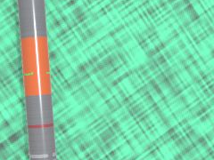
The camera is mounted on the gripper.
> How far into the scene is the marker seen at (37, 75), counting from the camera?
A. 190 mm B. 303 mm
A
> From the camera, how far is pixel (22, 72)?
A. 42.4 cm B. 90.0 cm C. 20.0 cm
C
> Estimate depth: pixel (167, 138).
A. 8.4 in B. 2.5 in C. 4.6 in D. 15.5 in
A
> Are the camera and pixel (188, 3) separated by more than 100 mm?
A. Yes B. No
A
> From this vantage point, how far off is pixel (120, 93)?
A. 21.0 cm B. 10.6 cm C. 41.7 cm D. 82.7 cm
A
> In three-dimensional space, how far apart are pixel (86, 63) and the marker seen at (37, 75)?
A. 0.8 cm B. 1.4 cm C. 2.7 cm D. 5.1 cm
C
